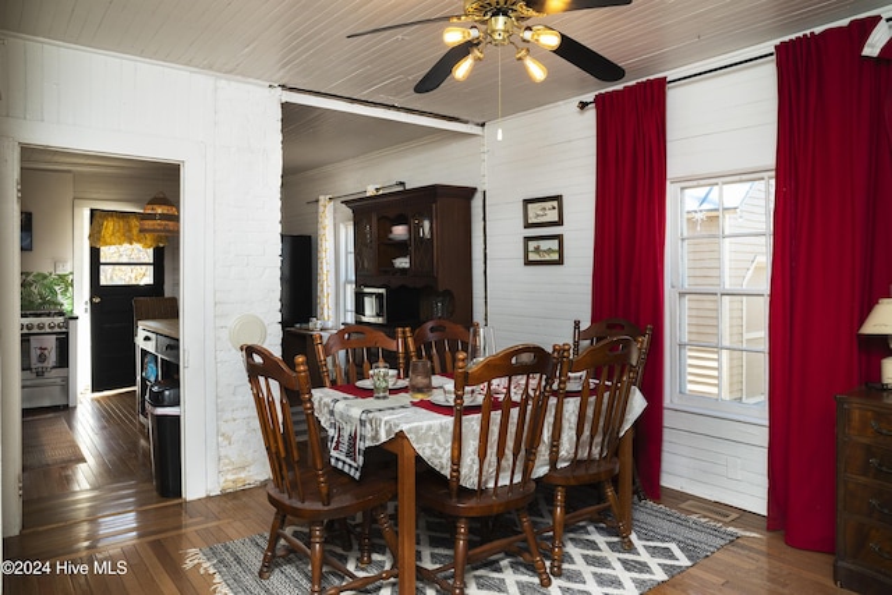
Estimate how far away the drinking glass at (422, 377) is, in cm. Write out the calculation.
Opposite edges: (420, 358), (420, 399)
Actual span ≈ 18.4 cm
Span in the image = 399 - 358 = 41 px
Focal length ≈ 640 px
Depth = focal length × actual span / span in the image = 640 × 18.4 / 41 = 287.2 cm
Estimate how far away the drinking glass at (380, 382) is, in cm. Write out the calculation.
Opposite edges: (378, 362), (383, 398)
Actual span ≈ 16.3 cm
Span in the image = √((383 - 378)² + (398 - 362)²) = 36 px
Depth = focal length × actual span / span in the image = 640 × 16.3 / 36 = 289.8 cm
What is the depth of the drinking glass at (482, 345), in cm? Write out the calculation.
Opposite edges: (475, 321), (477, 362)
Actual span ≈ 19.1 cm
Span in the image = √((477 - 475)² + (362 - 321)²) = 41 px
Depth = focal length × actual span / span in the image = 640 × 19.1 / 41 = 298.1 cm
